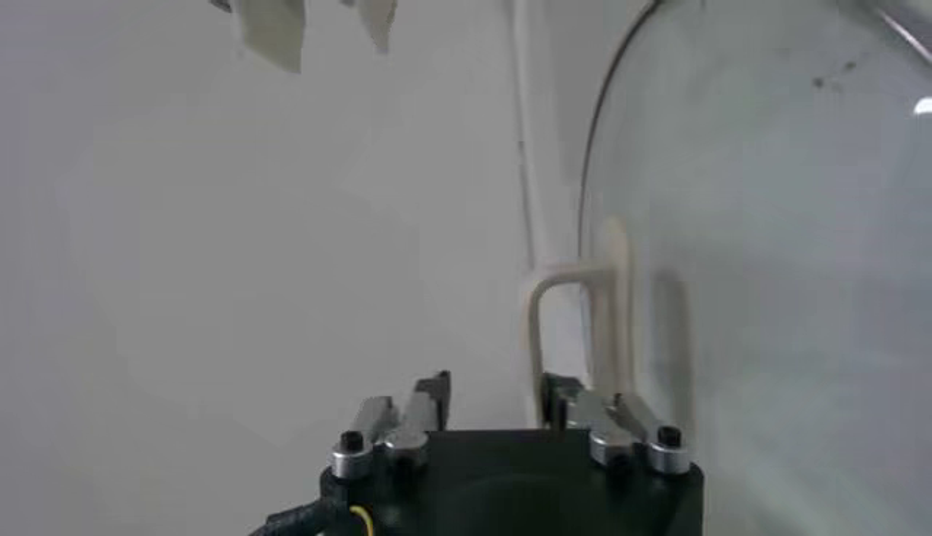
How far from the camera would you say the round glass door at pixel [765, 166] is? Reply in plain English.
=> Depth: 14.4 cm.
